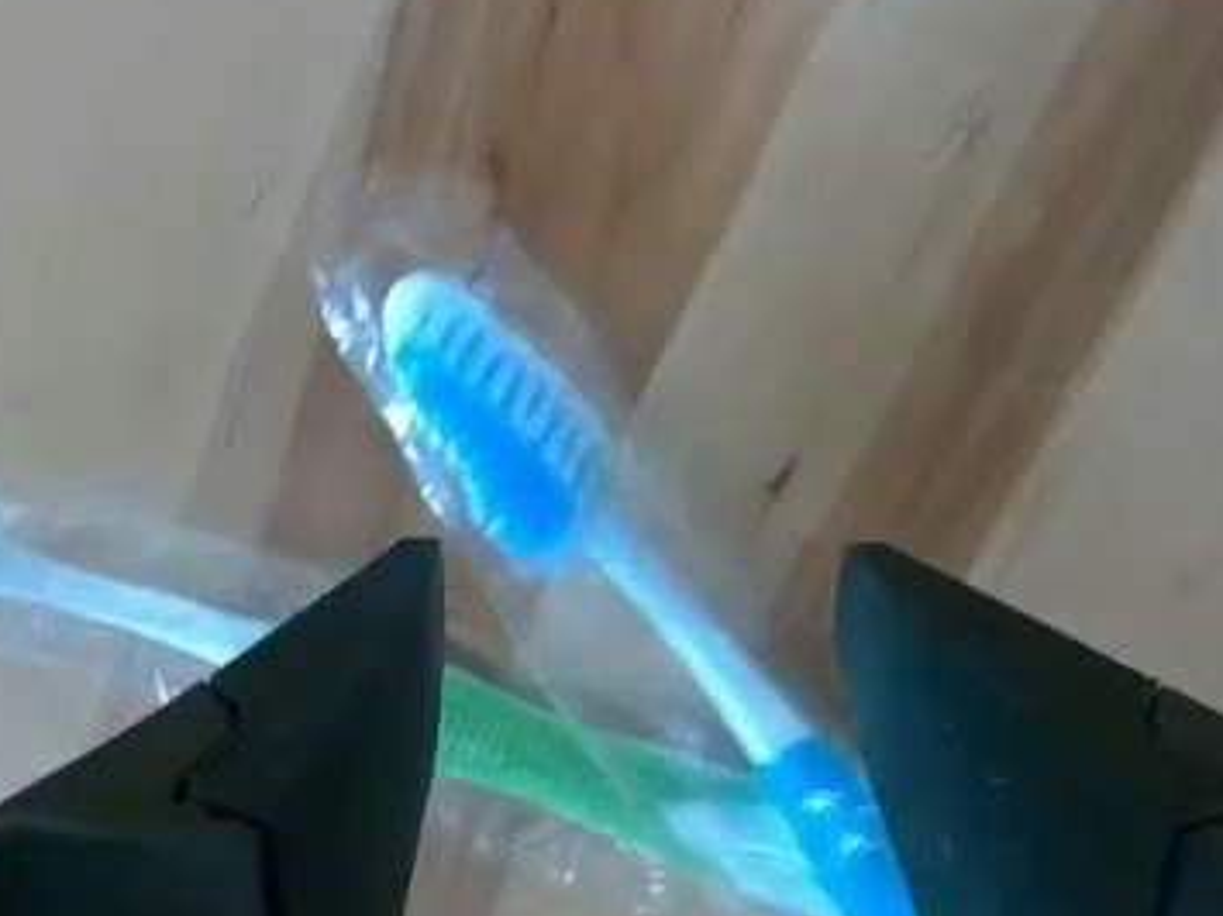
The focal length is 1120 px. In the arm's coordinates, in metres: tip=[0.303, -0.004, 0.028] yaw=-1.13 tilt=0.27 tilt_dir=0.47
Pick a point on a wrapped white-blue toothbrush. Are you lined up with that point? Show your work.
Wrapped white-blue toothbrush: at (525, 459)
Going straight down, the gripper lands at: (626, 570)
Gap right in the image ≈ -0.012 m
Gap up in the image ≈ 0.012 m
Image right, in the arm's axes = (cos(yaw), sin(yaw)) = (cos(-1.13), sin(-1.13)) = (0.427, -0.904)
Image up, in the arm's axes = (-sin(yaw), cos(yaw)) = (0.904, 0.427)
Move = gap right * image right + gap up * image up = -0.012 * (0.427, -0.904) + 0.012 * (0.904, 0.427) = (0.006, 0.016) m
New position = tip + move = (0.303, -0.004) + (0.006, 0.016) = (0.309, 0.012) m
Length of the move = sqrt(0.006^2 + 0.016^2) = 0.017 m
Lined up (within 0.02 m)? 0.017 < 0.02, so yes
